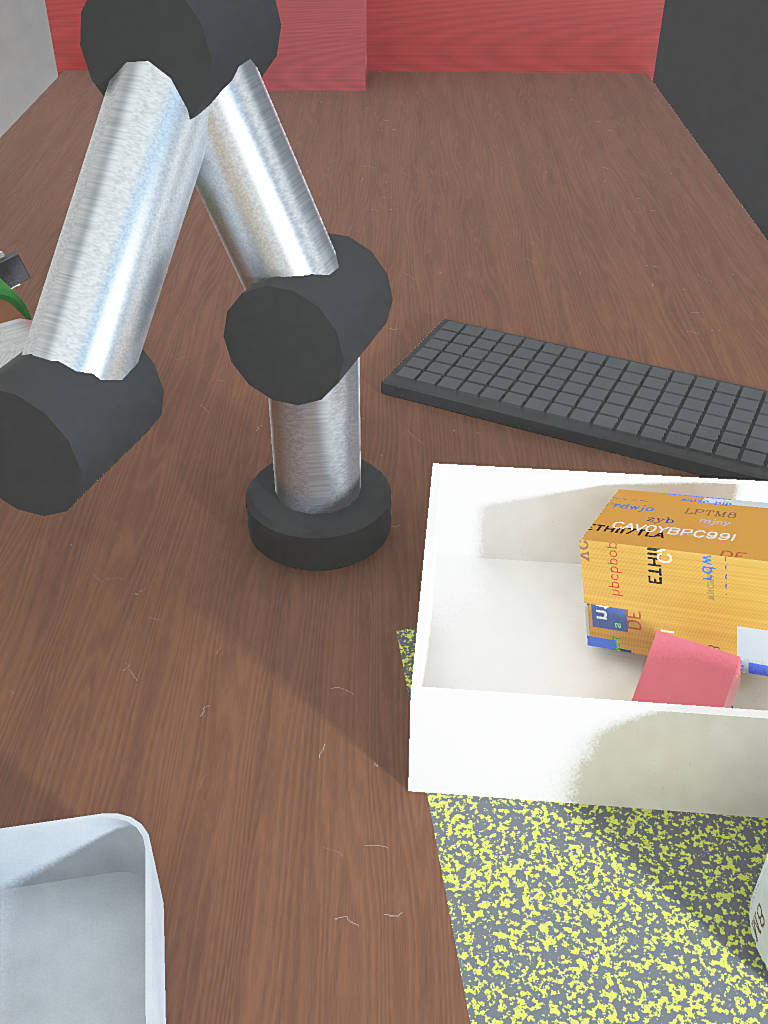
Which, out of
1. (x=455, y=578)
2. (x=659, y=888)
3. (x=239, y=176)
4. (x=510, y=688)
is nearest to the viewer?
(x=659, y=888)

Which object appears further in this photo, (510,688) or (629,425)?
(629,425)

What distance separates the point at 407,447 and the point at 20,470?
0.35 meters

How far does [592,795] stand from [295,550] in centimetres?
25.2

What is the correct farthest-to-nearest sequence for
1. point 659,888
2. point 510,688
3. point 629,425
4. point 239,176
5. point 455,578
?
point 629,425 > point 455,578 > point 510,688 > point 239,176 > point 659,888

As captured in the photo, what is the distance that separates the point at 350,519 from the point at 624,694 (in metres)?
0.21

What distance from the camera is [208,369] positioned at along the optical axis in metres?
0.92

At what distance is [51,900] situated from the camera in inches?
19.72

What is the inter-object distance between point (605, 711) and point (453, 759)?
8.4 centimetres

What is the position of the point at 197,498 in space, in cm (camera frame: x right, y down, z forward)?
(-13.7, -1.0, 76.6)

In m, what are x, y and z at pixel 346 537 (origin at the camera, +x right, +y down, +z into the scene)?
(-0.025, 0.017, 0.684)

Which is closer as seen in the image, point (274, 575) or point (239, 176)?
point (239, 176)

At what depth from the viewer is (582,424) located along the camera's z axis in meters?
0.82

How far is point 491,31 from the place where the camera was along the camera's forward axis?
166.5cm

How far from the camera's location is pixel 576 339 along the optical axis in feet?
3.17

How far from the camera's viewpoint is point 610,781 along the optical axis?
537mm

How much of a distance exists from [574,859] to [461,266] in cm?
71.5

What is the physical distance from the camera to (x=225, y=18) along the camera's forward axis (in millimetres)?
532

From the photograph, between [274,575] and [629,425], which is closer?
[274,575]

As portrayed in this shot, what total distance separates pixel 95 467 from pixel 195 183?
0.18 metres

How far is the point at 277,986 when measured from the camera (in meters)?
0.47

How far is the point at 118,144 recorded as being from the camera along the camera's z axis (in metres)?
0.54

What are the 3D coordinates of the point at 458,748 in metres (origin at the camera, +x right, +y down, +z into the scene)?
(0.038, 0.121, 0.532)
